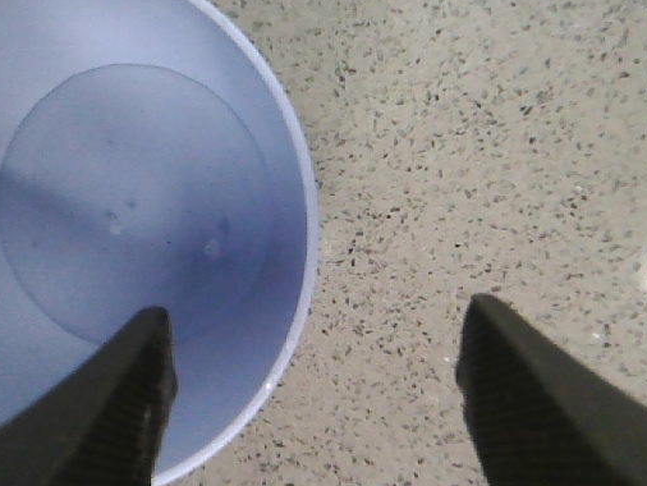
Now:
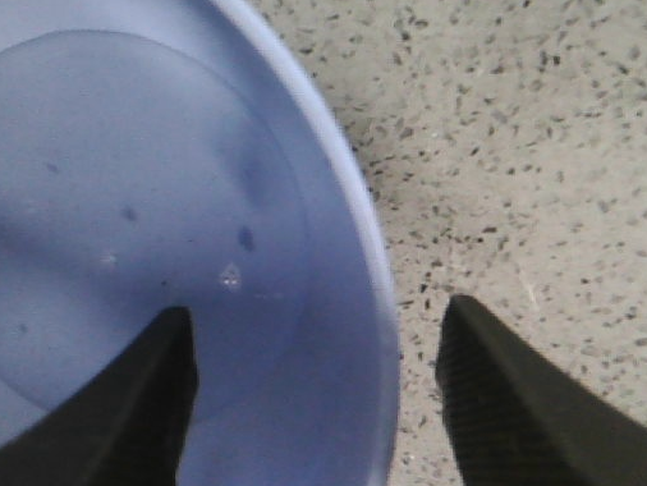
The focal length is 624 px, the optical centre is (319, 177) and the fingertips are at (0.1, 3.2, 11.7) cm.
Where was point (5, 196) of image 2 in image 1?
[62, 175]
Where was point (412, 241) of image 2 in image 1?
[343, 217]
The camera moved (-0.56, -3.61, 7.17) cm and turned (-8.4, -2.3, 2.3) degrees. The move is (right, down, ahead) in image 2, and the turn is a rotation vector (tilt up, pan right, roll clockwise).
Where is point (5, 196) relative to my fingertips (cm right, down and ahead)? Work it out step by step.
Same point in image 1: (62, 175)
Lens distortion: small
Corrected for the turn = (62, 175) rotated by (8.4, 2.3, -2.3) degrees = (87, 93)
Shift in y = 93 - 196 = -103 px
Pixels from centre = 93 - 177 = -84 px
Depth = (focal length * move down - pixels from centre * move ahead) / shift = (624 * (-3.61) - (-84) * 7.17) / (-103) = (-2252.64 - (-602.28)) / (-103) = -1650.36 / (-103) = 16.0 cm
Right of the camera = (x - centre x) * depth / focal length = (5 - 319) * 16.0 / 624 = -8.1 cm
Down from the camera = (y - centre y) * depth / focal length = (196 - 177) * 16.0 / 624 = 0.5 cm
Offset = (right, down, depth) - fingertips = (-8.1, 0.5, 16.0) - (0.1, 3.2, 11.7) = (-8.2, -2.7, 4.3) cm
If I closed now, would that point be between the fingertips? no
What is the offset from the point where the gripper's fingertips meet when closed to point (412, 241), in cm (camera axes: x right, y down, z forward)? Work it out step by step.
Same point in image 1: (343, 217)
Lens distortion: small
Corrected for the turn = (343, 217) rotated by (8.4, 2.3, -2.3) degrees = (368, 124)
Shift in y = 124 - 241 = -117 px
Pixels from centre = 124 - 177 = -53 px
Depth = (focal length * move down - pixels from centre * move ahead) / shift = (624 * (-3.61) - (-53) * 7.17) / (-117) = (-2252.64 - (-380.01)) / (-117) = -1872.63 / (-117) = 16.0 cm
Right of the camera = (x - centre x) * depth / focal length = (412 - 319) * 16.0 / 624 = 2.4 cm
Down from the camera = (y - centre y) * depth / focal length = (241 - 177) * 16.0 / 624 = 1.6 cm
Offset = (right, down, depth) - fingertips = (2.4, 1.6, 16.0) - (0.1, 3.2, 11.7) = (2.3, -1.6, 4.3) cm
If I closed now, would that point be between the fingertips? no
